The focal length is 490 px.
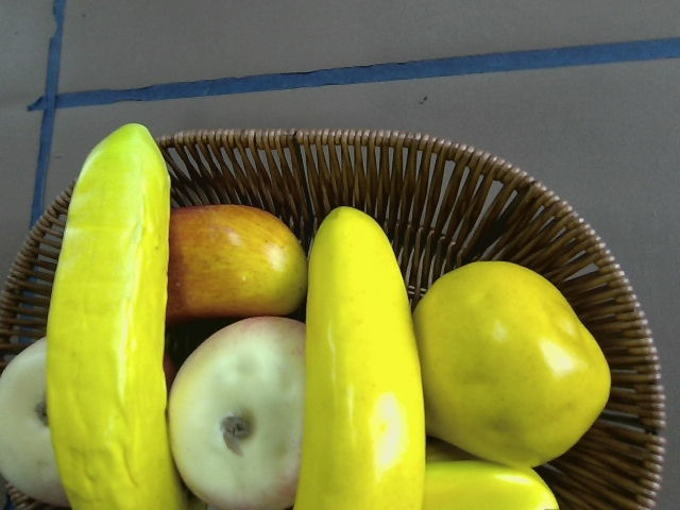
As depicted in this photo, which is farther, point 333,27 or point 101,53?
point 101,53

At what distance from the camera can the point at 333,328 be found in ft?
0.56

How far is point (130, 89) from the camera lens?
0.31 m

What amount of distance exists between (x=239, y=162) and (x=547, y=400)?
178 millimetres

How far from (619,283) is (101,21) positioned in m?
0.34

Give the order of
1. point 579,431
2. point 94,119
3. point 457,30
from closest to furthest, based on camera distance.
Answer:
point 579,431
point 457,30
point 94,119

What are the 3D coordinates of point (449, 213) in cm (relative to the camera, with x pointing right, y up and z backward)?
(5.2, 1.9, -23.4)

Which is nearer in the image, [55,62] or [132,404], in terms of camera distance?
[132,404]

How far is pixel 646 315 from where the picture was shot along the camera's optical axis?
22.7 cm

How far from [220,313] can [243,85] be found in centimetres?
14.5

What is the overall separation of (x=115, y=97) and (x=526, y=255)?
263 millimetres

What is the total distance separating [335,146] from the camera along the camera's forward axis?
8.88 inches

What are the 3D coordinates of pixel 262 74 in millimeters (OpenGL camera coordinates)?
(-46, 104, -287)

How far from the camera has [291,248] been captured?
0.736 ft

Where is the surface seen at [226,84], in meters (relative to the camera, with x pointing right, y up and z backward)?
(-0.068, 0.100, -0.292)

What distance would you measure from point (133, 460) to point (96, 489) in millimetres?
15

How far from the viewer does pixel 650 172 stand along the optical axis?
233mm

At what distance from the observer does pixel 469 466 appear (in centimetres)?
17.9

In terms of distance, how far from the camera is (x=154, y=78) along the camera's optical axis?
30.4 centimetres

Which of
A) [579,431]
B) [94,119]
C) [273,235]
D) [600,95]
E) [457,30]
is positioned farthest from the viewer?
[94,119]

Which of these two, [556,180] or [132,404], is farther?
[556,180]

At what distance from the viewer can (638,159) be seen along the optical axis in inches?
9.25

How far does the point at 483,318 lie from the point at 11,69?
35.2 centimetres
